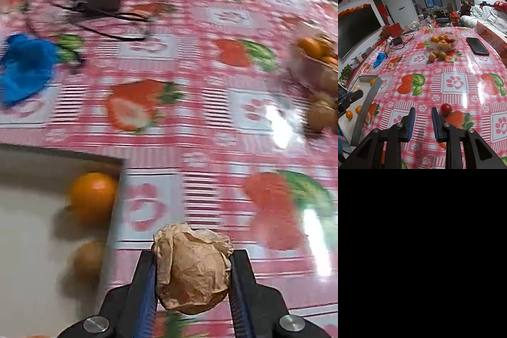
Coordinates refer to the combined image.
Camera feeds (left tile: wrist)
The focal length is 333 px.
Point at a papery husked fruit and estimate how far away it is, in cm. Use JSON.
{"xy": [192, 277], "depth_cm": 10.8}
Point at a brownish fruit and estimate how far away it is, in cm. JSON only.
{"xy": [88, 258], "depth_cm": 18.9}
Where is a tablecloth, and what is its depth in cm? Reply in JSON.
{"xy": [254, 132], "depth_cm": 31.3}
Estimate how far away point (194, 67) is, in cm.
37.3
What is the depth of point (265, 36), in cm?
45.4
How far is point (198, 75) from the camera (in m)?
0.363
